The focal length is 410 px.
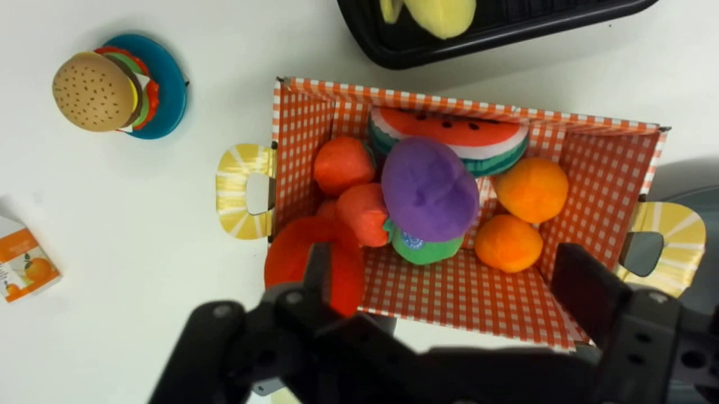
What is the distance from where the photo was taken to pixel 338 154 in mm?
340

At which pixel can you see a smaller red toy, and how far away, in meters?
[344, 166], 0.339 meters

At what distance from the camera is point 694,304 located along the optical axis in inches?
15.47

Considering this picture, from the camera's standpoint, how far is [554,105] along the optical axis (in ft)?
1.171

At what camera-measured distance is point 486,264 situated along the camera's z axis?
0.390 meters

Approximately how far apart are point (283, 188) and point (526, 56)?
0.755 ft

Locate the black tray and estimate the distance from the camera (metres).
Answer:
(505, 38), 0.320 metres

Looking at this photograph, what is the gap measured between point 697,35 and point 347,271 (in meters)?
0.330

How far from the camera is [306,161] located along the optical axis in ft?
1.141

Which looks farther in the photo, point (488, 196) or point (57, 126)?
point (57, 126)

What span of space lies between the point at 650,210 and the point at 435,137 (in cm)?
15.5

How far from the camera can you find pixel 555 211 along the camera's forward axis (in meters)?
0.343

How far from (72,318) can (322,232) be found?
1.389 ft

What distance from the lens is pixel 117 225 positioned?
0.464 metres

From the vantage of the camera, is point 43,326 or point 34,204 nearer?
point 34,204

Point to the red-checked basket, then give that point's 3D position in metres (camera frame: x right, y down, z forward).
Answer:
(477, 292), at (0.102, 0.079, 0.362)

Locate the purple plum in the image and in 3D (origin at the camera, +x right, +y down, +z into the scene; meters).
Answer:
[429,188], at (0.047, -0.010, 0.280)

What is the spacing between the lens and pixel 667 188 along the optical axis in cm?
36.7

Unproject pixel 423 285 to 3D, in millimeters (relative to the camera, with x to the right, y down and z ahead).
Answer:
(55, 73, 363)

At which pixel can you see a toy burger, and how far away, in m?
[96, 92], 0.347 m

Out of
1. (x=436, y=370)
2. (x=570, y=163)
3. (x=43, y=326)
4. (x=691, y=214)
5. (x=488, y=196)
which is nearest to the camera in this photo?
(x=436, y=370)

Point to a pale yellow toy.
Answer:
(441,14)

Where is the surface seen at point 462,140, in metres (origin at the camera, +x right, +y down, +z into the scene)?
(0.080, -0.049, 0.325)
